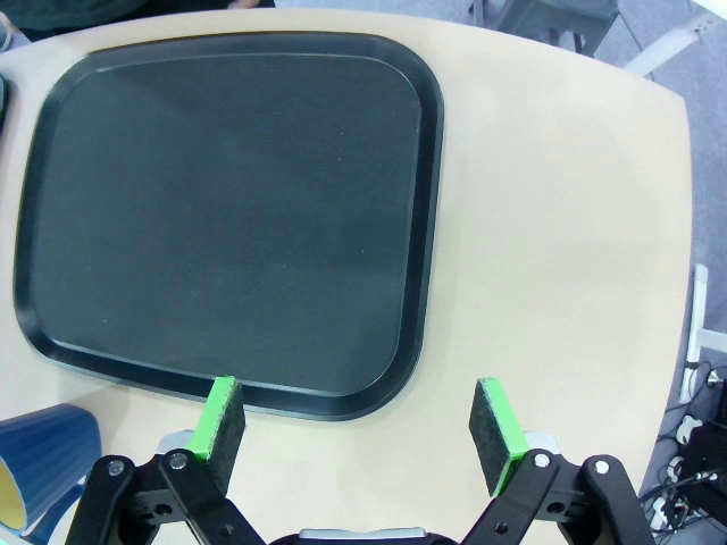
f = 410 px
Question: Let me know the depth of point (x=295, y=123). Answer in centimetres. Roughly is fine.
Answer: ~27 cm

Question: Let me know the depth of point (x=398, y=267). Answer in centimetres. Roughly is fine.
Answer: ~27 cm

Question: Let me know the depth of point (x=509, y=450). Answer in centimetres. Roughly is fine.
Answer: ~11 cm

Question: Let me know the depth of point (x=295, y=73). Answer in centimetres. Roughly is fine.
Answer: ~27 cm

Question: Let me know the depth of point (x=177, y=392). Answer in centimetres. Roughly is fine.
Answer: ~27 cm

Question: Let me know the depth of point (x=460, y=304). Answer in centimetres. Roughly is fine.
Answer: ~28 cm

